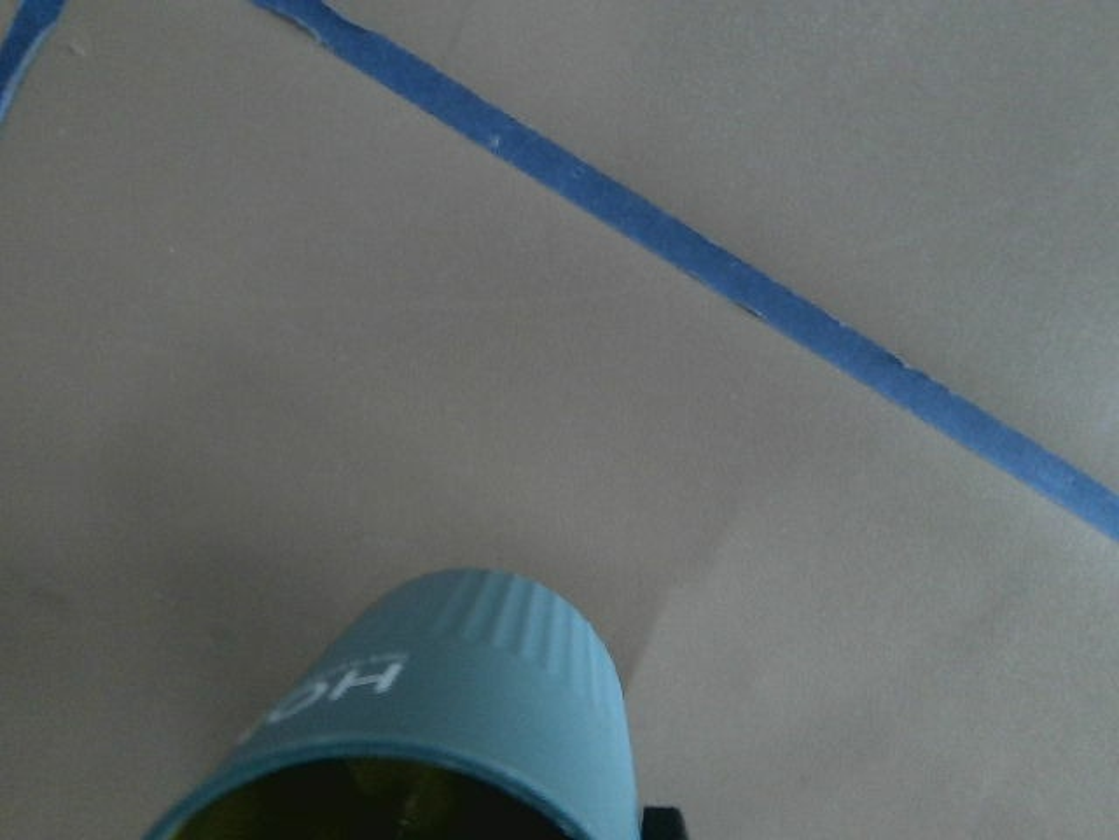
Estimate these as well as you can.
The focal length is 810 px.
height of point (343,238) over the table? 0.000 meters
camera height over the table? 0.208 meters
